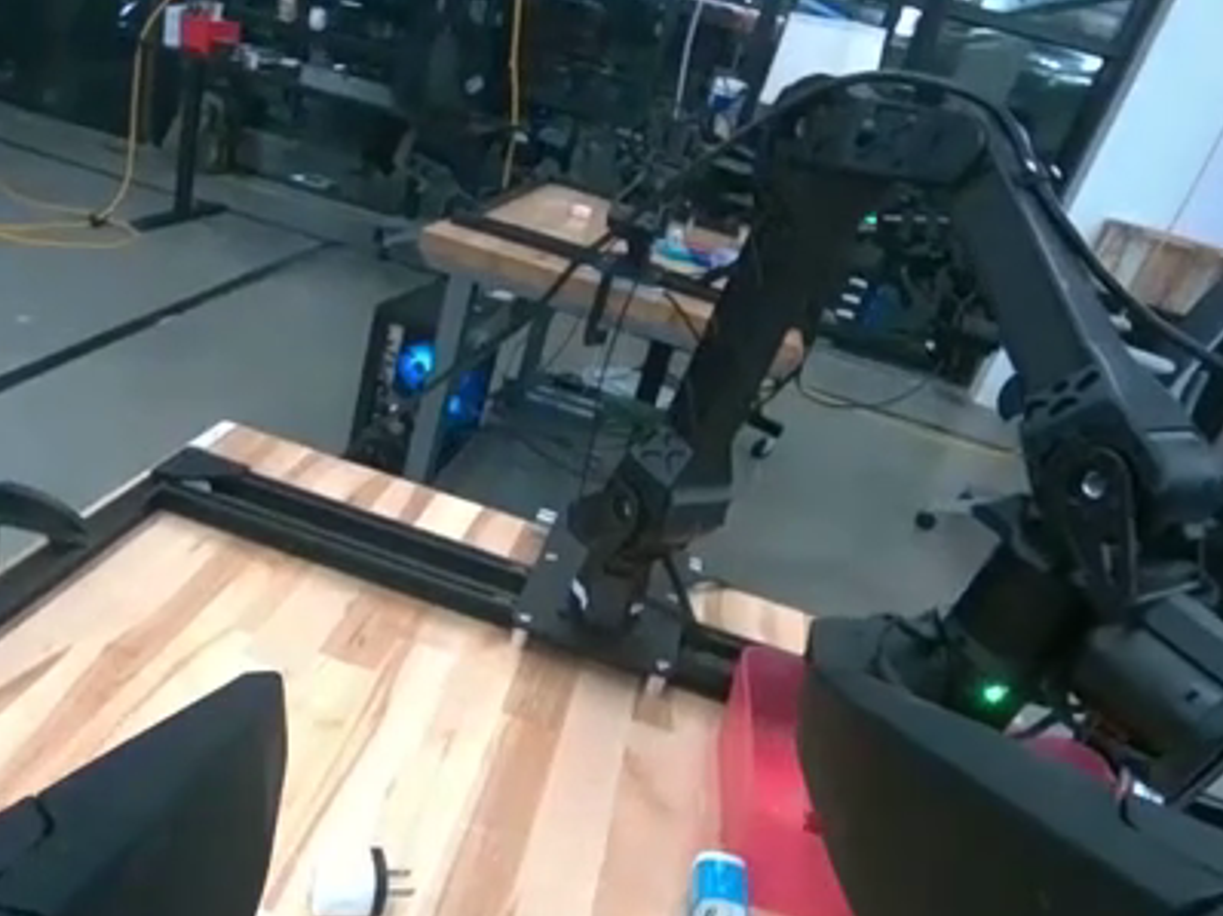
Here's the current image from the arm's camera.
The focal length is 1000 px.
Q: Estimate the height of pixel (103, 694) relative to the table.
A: 0.0 centimeters
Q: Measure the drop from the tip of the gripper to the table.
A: 35.6 centimeters
